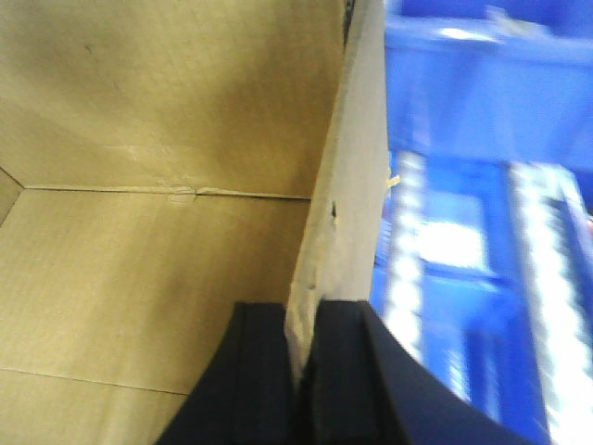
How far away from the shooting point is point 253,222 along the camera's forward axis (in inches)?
13.35

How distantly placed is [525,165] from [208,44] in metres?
0.457

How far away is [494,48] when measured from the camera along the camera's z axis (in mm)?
449

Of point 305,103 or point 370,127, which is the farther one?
point 305,103

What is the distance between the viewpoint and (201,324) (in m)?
0.303

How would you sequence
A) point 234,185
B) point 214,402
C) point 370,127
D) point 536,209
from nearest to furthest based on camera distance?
point 214,402
point 370,127
point 234,185
point 536,209

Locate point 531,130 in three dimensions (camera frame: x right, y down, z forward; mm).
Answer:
(264, -85, 517)

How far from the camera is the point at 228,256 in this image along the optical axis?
0.326 metres

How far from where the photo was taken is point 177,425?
0.070 m

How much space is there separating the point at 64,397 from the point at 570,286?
1.461 ft

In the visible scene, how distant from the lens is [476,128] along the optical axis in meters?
0.530

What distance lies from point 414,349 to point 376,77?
300 mm

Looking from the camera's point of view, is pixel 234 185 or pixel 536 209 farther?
pixel 536 209

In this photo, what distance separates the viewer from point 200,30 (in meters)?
0.231

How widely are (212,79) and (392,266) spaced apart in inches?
12.08

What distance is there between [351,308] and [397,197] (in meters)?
0.455

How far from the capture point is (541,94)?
1.564ft

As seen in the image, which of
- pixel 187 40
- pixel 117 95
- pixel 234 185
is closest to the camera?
pixel 187 40

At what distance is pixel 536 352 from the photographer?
402 mm

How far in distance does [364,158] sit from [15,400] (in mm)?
290

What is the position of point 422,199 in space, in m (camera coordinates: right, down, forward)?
(0.152, -0.008, 0.554)

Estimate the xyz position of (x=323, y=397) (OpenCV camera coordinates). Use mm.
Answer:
(5, 33, 80)

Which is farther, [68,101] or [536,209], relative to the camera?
[536,209]
